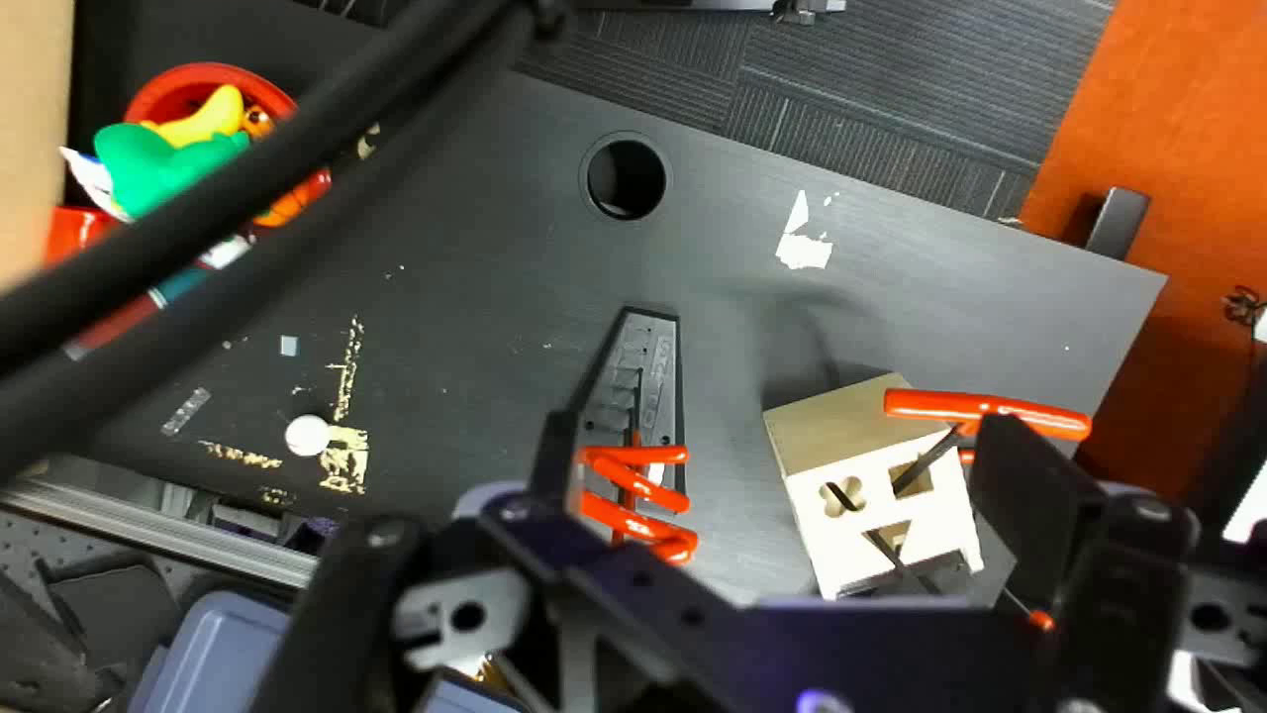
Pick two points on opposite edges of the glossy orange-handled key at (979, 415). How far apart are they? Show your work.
Physical span ≈ 13.5 cm
Endpoints: (884, 407), (1091, 425)
Apparent span = sqrt((1091 - 884)^2 + (425 - 407)^2) = 208 px
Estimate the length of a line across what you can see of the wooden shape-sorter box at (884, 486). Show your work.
Physical span ≈ 14.3 cm
Endpoints: (795, 514), (960, 464)
Apparent span = sqrt((960 - 795)^2 + (514 - 464)^2) = 172 px
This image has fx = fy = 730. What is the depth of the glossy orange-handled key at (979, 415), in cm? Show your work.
Distance = focal length * physical span / apparent span = 730 * 13.5 / 208 = 47.4 cm
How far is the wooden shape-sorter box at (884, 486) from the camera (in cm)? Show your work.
Distance = focal length * physical span / apparent span = 730 * 14.3 / 172 = 60.7 cm
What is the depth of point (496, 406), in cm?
74.6
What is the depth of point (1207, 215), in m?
1.406
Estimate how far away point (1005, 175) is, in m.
1.391
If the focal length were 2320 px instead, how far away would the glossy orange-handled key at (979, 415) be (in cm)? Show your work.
Distance = focal length * physical span / apparent span = 2320 * 13.5 / 208 = 150.6 cm
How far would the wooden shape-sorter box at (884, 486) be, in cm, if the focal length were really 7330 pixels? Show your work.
Distance = focal length * physical span / apparent span = 7330 * 14.3 / 172 = 609.4 cm
